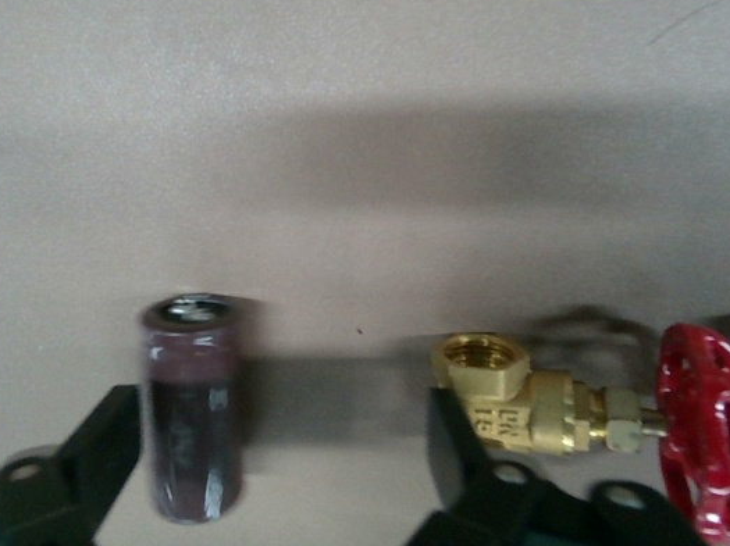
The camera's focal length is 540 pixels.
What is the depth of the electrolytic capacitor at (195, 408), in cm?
15.3
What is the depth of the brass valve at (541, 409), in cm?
14.4
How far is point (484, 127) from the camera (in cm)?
15.3
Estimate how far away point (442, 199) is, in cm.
15.8
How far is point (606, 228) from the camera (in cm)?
15.4
